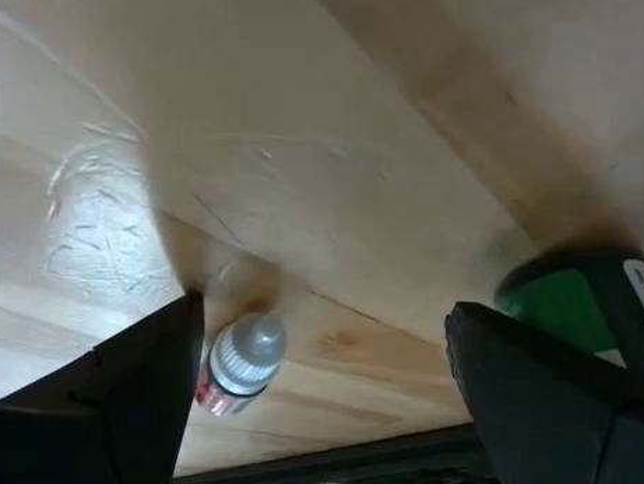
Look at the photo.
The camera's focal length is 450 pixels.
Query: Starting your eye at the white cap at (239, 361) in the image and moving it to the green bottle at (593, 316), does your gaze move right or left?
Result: Right
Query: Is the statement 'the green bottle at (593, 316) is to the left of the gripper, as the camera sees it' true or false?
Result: False
